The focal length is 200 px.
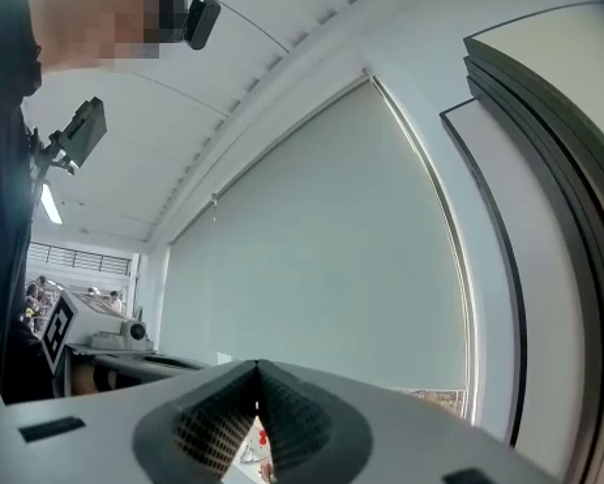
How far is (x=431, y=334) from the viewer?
66.5 cm

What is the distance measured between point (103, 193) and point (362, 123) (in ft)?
10.29

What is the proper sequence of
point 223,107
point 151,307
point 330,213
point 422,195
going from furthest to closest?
point 151,307, point 223,107, point 330,213, point 422,195

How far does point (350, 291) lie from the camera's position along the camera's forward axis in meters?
0.91

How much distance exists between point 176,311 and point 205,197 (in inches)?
63.73

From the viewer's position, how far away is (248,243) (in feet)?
4.87

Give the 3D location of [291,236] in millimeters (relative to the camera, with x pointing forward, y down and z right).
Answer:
(1212, -33, -62)

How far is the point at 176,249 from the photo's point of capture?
8.722 ft

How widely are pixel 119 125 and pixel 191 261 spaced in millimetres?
1704

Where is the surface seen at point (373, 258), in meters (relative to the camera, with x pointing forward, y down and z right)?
(0.874, 0.070, 0.318)

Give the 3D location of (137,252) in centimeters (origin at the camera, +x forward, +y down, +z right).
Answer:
(321.6, 13.4, -338.8)

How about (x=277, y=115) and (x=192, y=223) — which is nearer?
(x=277, y=115)

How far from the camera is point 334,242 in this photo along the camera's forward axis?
1021 millimetres

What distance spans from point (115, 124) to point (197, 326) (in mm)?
2227

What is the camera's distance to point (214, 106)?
1.41 meters

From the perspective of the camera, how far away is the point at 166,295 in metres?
2.65

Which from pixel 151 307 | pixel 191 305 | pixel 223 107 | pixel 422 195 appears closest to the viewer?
pixel 422 195

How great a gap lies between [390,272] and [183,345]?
8.047 feet

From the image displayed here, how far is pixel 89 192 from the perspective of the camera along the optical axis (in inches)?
68.88

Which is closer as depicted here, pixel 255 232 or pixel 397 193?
pixel 397 193

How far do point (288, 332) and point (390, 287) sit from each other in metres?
0.62

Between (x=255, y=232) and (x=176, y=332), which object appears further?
(x=176, y=332)

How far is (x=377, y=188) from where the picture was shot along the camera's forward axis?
930 millimetres
